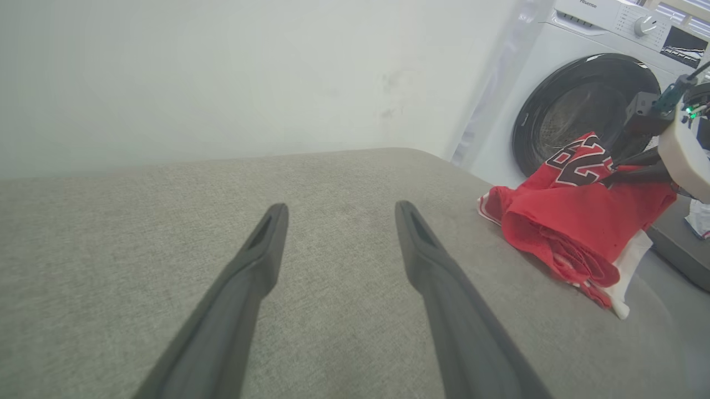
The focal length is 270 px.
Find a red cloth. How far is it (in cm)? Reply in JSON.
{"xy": [570, 220], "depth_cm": 29.6}
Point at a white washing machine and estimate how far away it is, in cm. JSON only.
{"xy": [583, 62], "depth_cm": 86.2}
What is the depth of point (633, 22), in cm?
79.6
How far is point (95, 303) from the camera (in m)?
0.14
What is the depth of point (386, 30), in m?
0.62
